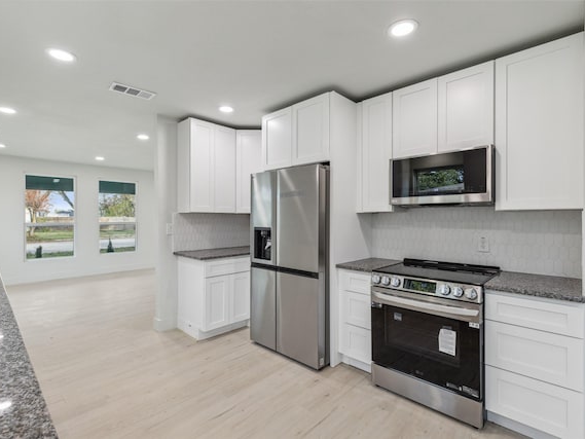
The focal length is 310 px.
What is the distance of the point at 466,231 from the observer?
2615 mm

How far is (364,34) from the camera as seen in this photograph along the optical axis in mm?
2025

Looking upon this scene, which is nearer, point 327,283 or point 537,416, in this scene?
point 537,416

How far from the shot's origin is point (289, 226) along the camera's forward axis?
2.93m

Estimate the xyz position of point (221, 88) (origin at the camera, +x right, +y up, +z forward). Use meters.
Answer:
(-0.66, 1.22, 2.90)

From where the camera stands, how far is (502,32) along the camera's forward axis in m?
1.99

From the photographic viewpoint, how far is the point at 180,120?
12.6ft

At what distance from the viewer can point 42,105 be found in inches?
132

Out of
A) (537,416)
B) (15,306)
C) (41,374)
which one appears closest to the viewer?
(537,416)

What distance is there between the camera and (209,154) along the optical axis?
3776 millimetres

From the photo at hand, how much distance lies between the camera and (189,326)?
11.9 ft

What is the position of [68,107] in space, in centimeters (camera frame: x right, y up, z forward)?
(-245, 122, 341)

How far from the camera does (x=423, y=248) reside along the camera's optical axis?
2.88 m

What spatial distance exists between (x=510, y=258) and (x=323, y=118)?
194 cm

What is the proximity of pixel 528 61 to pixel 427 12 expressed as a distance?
86 centimetres

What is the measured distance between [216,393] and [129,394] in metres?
0.68

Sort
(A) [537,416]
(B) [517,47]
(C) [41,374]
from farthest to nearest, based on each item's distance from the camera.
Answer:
(C) [41,374]
(B) [517,47]
(A) [537,416]

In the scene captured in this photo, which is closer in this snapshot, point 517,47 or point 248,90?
point 517,47

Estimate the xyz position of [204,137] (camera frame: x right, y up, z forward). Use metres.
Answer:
(-1.06, 0.99, 3.74)

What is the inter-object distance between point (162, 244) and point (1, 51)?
2196 mm

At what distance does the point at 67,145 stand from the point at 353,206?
5044mm

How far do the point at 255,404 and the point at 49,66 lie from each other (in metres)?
3.07

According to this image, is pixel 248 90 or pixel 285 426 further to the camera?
pixel 248 90
